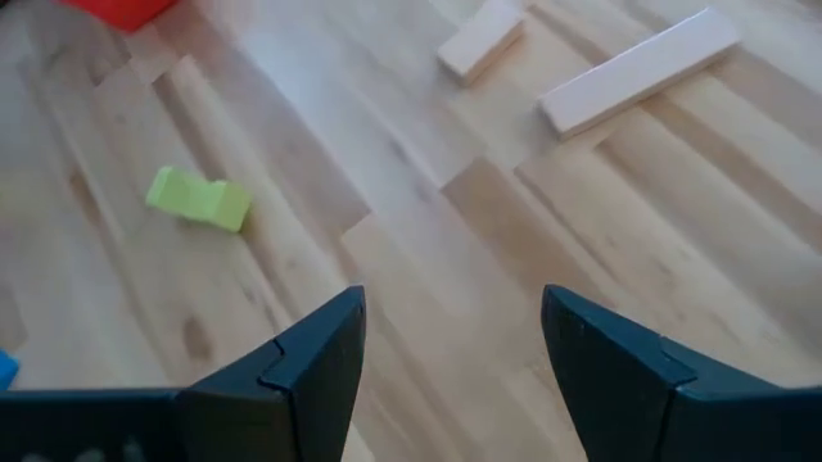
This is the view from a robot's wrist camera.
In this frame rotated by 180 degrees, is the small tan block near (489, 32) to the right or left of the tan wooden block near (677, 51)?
Right.
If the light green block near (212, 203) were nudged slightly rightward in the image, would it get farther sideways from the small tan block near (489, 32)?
No.
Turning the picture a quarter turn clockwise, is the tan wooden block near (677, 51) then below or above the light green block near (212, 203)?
Below.
